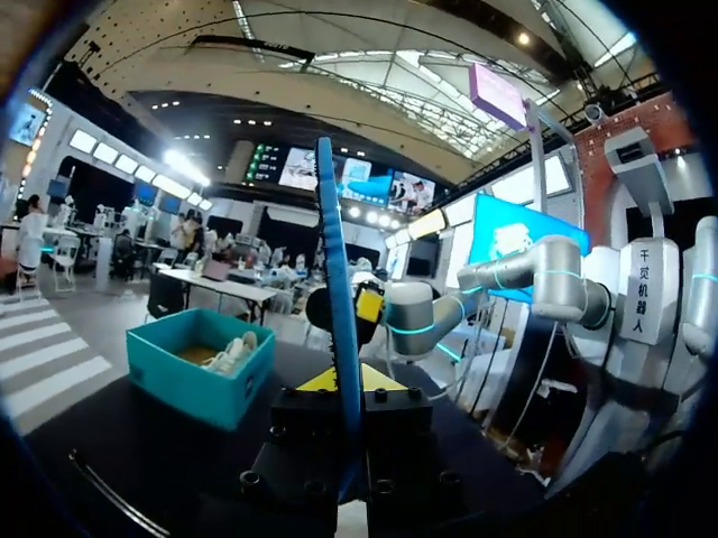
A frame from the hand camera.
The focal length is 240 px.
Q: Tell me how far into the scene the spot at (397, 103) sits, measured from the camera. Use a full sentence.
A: The spot at (397, 103) has a depth from the camera of 4155 mm.
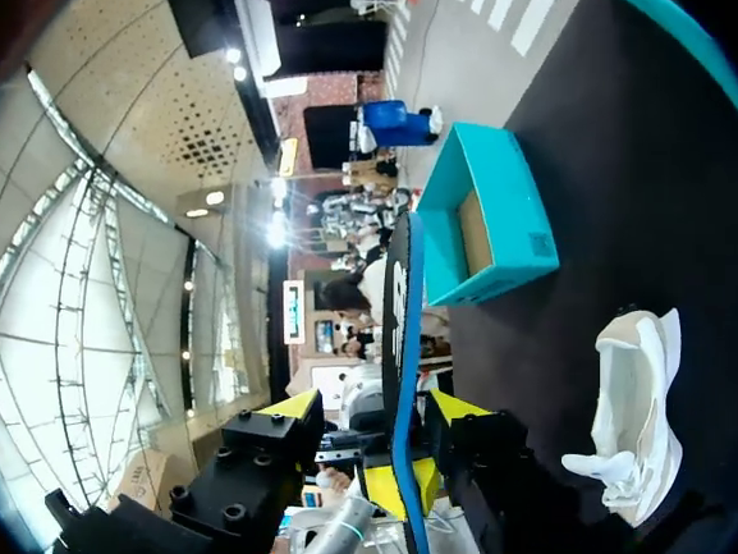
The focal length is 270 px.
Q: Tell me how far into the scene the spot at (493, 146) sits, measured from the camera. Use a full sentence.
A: The spot at (493, 146) has a depth from the camera of 424 mm.
